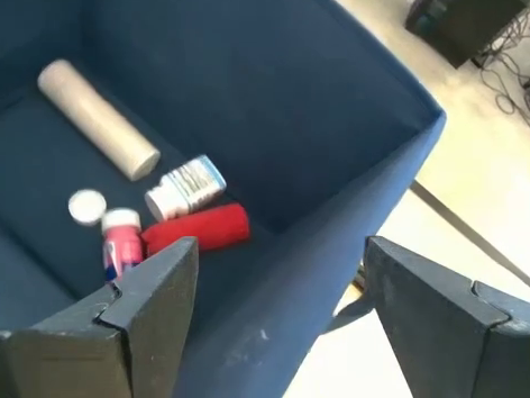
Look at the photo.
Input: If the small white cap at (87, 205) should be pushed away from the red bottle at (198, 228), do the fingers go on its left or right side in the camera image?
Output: right
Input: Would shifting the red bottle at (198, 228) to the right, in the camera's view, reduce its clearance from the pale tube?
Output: no
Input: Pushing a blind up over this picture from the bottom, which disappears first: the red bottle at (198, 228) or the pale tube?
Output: the red bottle
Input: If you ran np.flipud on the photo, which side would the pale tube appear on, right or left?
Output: left
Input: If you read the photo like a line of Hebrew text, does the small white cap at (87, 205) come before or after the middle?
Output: after
